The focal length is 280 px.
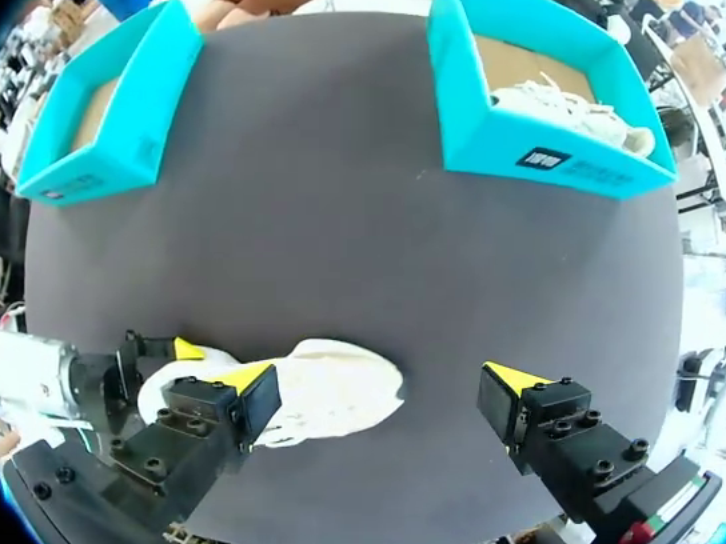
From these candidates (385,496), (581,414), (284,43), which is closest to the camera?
(581,414)

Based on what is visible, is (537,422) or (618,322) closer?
(537,422)

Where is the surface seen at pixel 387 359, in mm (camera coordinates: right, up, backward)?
(28, -101, -314)

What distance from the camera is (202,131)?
0.322m

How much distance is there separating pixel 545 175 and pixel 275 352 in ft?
1.337

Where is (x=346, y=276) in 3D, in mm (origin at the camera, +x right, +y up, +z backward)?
(-19, -5, -318)

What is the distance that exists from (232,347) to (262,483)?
213mm

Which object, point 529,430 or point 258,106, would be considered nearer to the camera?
point 529,430

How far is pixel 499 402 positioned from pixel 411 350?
232mm

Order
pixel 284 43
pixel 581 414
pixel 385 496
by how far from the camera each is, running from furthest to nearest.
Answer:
pixel 284 43 → pixel 385 496 → pixel 581 414

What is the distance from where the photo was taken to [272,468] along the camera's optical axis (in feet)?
0.998

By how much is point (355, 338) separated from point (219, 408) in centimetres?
25.5

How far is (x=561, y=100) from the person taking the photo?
0.239m

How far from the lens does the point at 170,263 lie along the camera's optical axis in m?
0.314

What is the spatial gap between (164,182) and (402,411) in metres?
0.449

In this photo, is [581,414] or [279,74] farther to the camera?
[279,74]

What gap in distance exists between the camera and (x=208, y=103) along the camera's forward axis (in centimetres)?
32.4

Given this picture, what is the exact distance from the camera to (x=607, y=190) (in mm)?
299

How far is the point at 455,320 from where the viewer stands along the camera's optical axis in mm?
317

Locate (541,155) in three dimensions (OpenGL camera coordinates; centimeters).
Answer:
(19.5, 12.9, -24.6)

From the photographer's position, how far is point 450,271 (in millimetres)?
320

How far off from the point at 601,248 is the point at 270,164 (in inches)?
19.78

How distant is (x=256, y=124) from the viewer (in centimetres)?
32.3
